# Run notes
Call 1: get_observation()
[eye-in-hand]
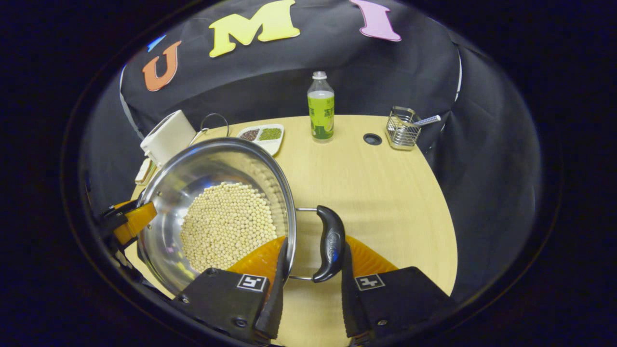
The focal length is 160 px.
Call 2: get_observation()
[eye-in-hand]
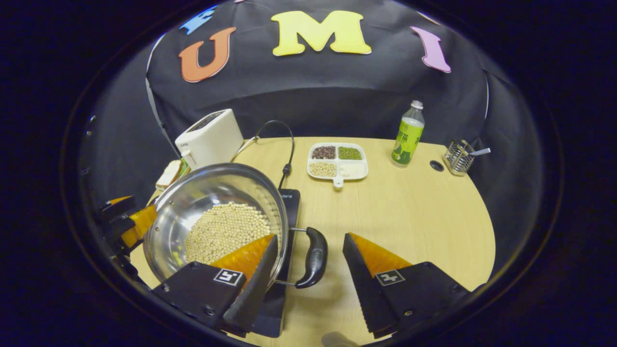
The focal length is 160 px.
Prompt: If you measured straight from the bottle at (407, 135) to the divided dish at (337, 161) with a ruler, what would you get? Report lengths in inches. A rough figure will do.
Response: 8

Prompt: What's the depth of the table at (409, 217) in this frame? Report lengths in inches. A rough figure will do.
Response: 11

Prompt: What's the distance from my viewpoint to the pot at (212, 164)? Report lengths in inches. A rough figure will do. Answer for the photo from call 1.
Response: 8

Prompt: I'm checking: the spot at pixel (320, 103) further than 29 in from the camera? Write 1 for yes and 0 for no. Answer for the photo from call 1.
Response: 0

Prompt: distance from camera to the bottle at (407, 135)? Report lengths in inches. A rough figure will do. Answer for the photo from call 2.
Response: 13

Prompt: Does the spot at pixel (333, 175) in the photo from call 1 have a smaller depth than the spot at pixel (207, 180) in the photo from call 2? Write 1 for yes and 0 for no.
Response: 0

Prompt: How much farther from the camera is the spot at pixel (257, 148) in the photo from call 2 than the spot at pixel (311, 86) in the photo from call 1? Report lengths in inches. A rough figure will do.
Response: 8

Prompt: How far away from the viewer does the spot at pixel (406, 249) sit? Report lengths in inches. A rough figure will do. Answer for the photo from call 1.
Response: 9

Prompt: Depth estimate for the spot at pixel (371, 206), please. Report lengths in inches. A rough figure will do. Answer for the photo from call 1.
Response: 12

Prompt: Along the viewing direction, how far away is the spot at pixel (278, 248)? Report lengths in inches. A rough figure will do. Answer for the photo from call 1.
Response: 4

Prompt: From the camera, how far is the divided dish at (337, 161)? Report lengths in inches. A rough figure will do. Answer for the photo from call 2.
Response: 16

